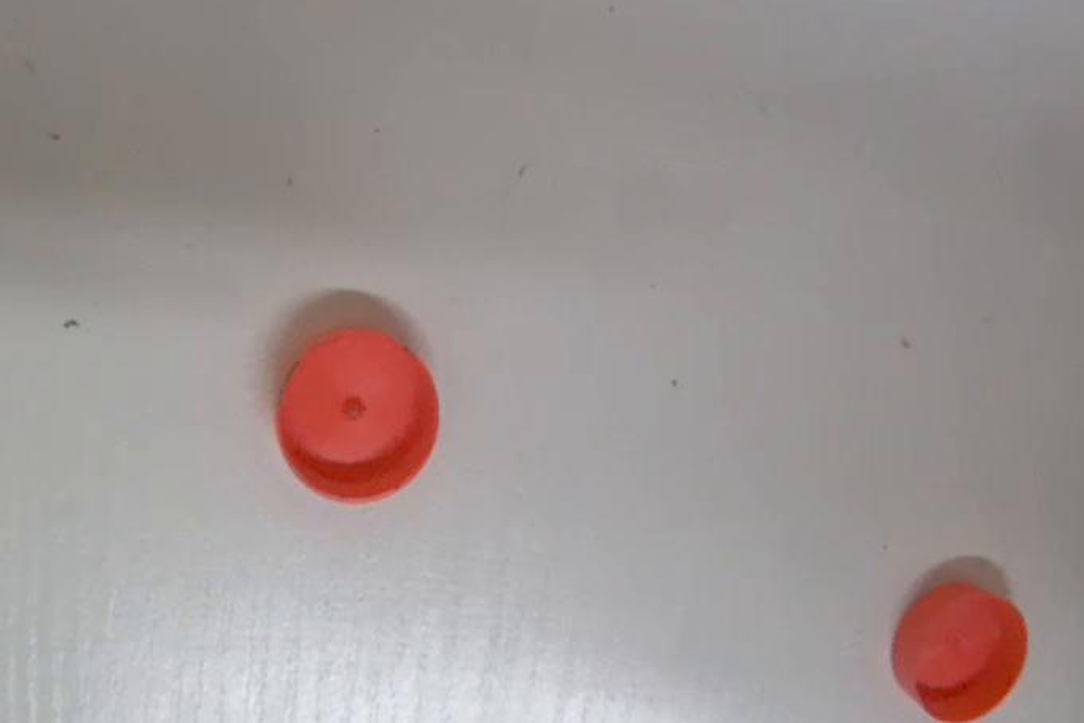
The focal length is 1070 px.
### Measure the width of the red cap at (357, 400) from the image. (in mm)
26 mm

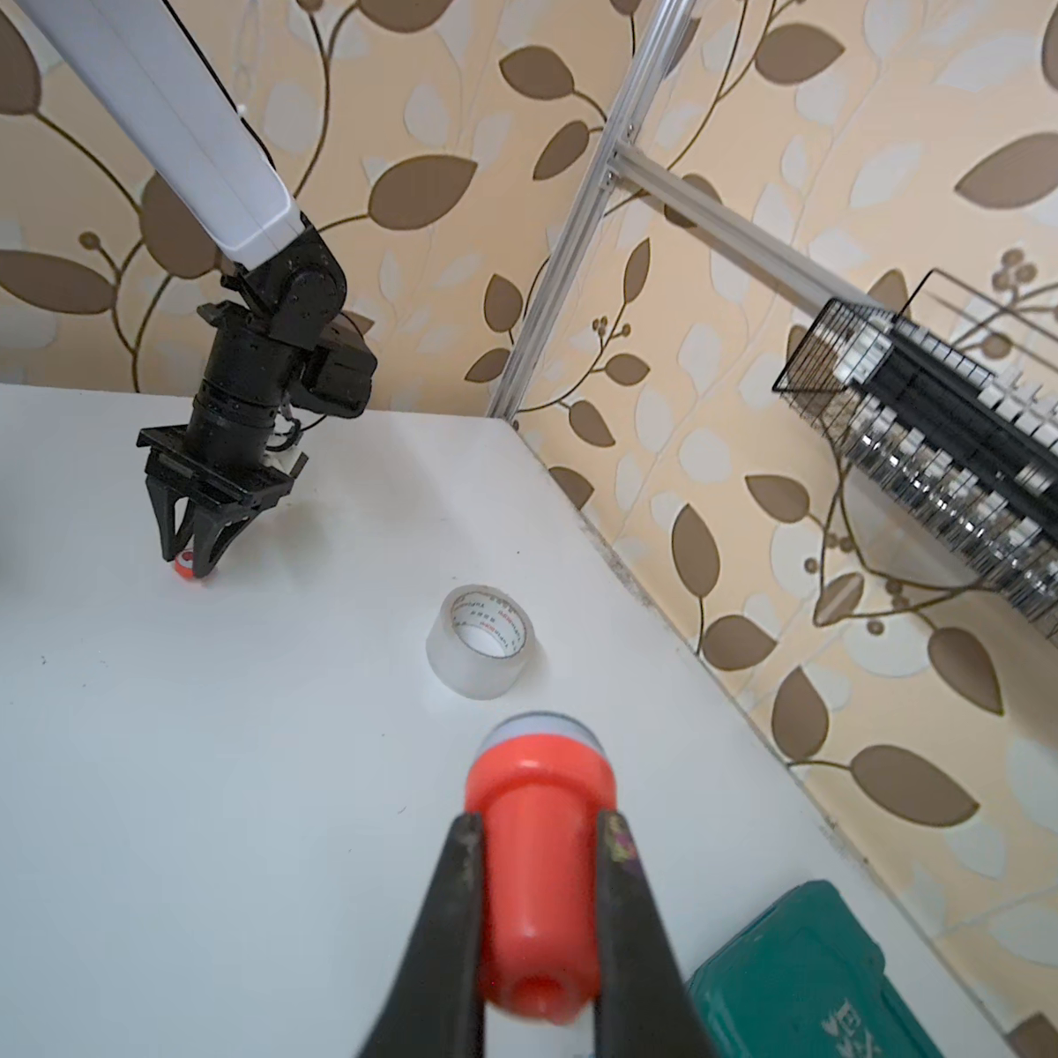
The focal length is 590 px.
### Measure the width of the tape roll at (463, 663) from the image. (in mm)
94 mm

